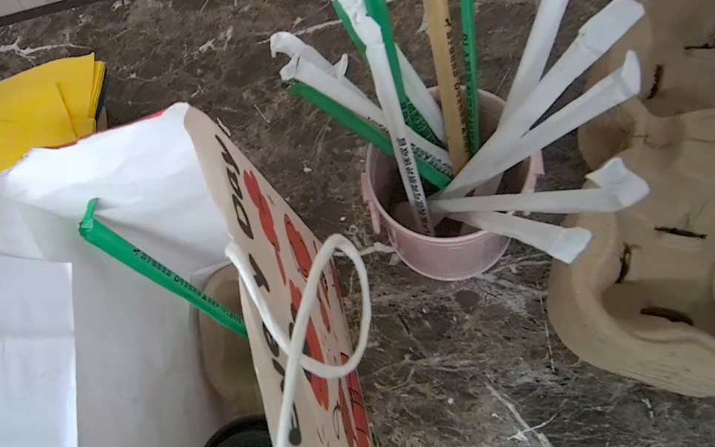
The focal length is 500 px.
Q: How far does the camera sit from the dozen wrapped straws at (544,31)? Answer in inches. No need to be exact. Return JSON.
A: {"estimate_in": 11}
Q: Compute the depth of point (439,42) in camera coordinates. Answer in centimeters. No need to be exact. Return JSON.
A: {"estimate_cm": 31}
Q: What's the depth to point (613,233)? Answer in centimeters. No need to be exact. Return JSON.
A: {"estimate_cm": 30}
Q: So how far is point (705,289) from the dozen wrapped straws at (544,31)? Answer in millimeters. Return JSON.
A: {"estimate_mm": 156}
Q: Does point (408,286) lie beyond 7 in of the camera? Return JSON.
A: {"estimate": true}
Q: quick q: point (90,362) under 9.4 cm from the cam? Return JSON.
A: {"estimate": false}
